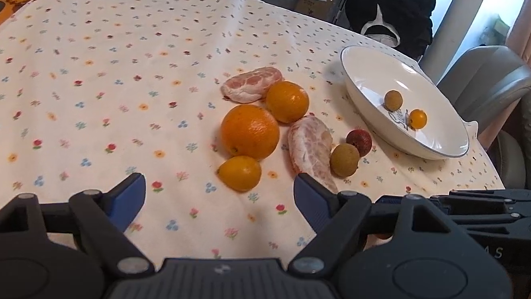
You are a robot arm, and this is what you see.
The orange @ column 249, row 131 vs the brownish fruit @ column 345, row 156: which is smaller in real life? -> The brownish fruit.
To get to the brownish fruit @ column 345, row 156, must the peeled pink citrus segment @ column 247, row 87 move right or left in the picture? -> Right.
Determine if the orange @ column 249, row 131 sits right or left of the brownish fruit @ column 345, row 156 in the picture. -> Left.
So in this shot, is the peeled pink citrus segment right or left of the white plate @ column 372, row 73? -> Left.
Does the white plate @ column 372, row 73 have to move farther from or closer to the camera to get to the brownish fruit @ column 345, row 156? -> Closer.
